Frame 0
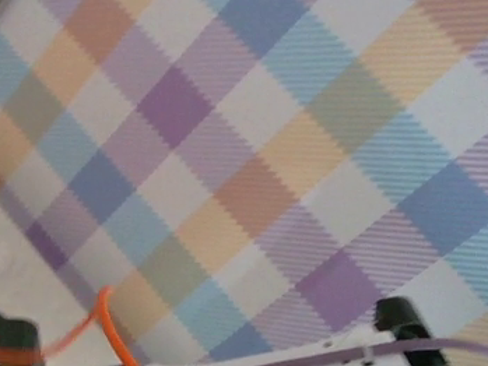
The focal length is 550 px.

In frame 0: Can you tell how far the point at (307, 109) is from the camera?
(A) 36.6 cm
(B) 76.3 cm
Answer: (B)
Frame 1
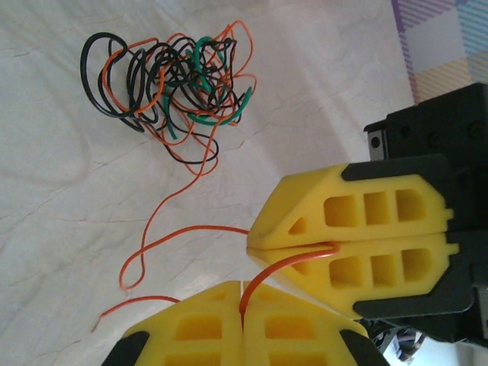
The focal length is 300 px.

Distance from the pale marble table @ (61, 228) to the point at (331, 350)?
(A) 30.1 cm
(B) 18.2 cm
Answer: (B)
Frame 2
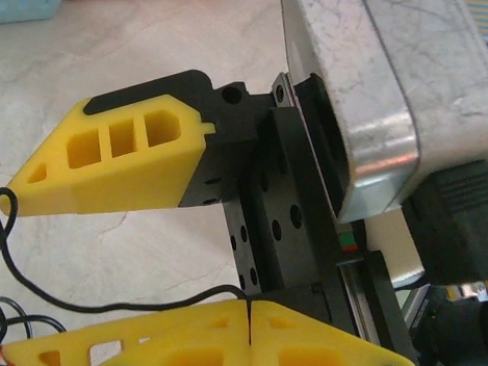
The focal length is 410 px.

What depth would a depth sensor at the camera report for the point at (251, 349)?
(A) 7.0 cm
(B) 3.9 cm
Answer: (A)
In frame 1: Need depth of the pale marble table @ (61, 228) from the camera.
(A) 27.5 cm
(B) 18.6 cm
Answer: (B)
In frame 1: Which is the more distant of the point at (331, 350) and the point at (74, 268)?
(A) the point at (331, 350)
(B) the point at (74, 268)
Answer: (B)
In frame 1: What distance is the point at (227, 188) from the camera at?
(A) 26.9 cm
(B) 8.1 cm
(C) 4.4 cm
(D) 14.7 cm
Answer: (A)
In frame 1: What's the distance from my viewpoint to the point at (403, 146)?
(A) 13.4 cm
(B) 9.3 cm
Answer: (A)
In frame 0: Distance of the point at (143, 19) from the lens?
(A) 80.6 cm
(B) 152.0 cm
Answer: (A)
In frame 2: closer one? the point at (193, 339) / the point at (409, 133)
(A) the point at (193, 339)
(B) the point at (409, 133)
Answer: (B)
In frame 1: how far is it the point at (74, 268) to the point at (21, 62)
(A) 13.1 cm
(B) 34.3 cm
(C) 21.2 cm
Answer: (A)
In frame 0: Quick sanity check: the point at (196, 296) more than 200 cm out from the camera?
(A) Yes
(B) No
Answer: (B)
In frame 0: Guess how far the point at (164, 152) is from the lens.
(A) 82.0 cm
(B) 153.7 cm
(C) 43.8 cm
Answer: (A)
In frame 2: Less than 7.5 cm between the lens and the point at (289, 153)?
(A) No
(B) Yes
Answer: (A)
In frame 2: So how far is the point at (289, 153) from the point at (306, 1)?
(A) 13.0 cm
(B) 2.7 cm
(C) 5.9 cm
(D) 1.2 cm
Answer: (C)
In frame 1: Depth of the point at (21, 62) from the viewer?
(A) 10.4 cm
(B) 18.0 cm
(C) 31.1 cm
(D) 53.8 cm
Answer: (B)
